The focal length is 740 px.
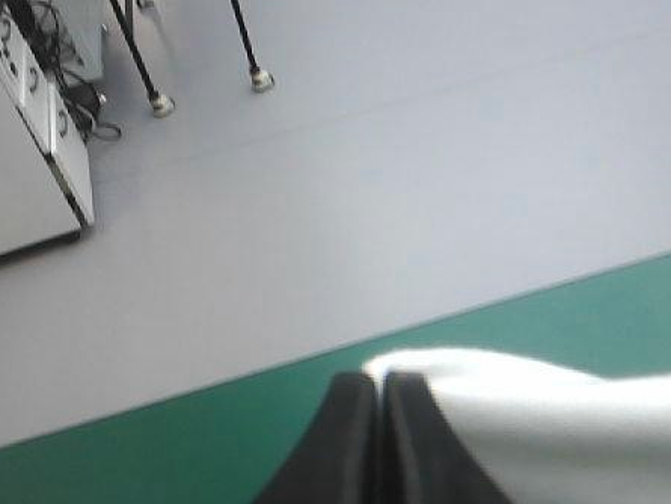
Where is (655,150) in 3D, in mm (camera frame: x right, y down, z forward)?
(710, -227, 1623)

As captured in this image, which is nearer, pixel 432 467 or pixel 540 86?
pixel 432 467

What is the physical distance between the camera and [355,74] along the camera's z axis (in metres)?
2.123

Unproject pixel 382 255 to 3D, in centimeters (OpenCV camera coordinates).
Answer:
(9.9, 0.8, 157.4)

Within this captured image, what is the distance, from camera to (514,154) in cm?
171.1

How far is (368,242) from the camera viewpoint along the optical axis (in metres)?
1.613

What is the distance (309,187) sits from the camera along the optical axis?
5.863ft

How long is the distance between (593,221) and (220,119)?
107.2cm

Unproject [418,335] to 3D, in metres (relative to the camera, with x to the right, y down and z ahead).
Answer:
(0.074, 0.074, 0.660)

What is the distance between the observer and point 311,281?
5.143 ft

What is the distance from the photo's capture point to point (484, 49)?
2083 millimetres

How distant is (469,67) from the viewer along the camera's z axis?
2027mm

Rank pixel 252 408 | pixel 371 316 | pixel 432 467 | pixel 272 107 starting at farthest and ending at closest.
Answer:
pixel 272 107, pixel 371 316, pixel 252 408, pixel 432 467

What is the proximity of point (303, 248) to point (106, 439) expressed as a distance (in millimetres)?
1023

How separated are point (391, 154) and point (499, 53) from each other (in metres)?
0.504

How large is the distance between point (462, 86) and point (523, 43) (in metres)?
0.257

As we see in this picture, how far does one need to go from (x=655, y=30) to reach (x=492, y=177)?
2.376ft

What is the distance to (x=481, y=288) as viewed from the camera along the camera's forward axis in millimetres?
1446

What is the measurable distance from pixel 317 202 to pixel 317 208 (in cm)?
2.0

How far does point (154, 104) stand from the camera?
217.7 cm

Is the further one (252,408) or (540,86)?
(540,86)

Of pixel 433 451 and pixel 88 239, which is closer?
pixel 433 451

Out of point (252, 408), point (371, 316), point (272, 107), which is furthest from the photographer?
point (272, 107)
